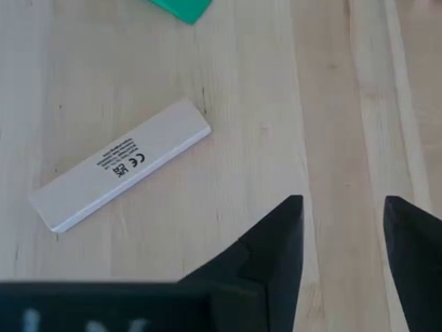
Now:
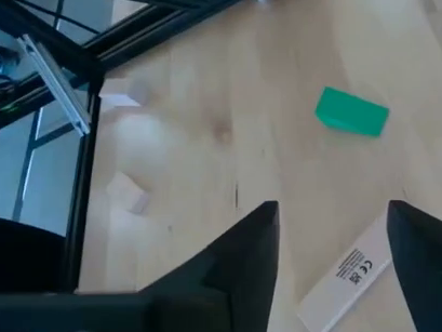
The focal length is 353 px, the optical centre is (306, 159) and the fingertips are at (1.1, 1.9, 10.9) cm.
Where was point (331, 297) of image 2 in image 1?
[84, 187]
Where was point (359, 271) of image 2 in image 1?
[127, 164]
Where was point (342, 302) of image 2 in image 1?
[97, 194]
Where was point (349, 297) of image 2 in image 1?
[107, 190]
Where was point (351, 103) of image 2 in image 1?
out of view
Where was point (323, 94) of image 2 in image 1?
out of view
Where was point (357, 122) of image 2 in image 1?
out of view
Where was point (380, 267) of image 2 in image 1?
[155, 162]
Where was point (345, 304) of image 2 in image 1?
[100, 196]
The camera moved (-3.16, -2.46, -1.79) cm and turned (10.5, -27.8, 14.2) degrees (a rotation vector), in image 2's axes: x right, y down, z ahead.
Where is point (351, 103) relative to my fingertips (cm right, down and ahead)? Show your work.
In image 1: out of view, so can't triangulate
Estimated depth: about 33.7 cm
Right of the camera = (x - centre x) * depth / focal length = (351 - 306) * 33.7 / 353 = 4.3 cm
Down from the camera = (y - centre y) * depth / focal length = (103 - 159) * 33.7 / 353 = -5.3 cm
From the fingertips = (right, down, depth) - fingertips = (4.3, -5.3, 33.7) - (1.1, 1.9, 10.9) = (3.2, -7.2, 22.8) cm
If I closed now, would that point be between the fingertips? no
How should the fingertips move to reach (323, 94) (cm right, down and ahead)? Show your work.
In image 1: out of view, so can't triangulate
Estimated depth: about 34.1 cm
Right of the camera = (x - centre x) * depth / focal length = (323 - 306) * 34.1 / 353 = 1.6 cm
Down from the camera = (y - centre y) * depth / focal length = (94 - 159) * 34.1 / 353 = -6.3 cm
From the fingertips = (right, down, depth) - fingertips = (1.6, -6.3, 34.1) - (1.1, 1.9, 10.9) = (0.5, -8.2, 23.2) cm
If I closed now, would that point be between the fingertips? no
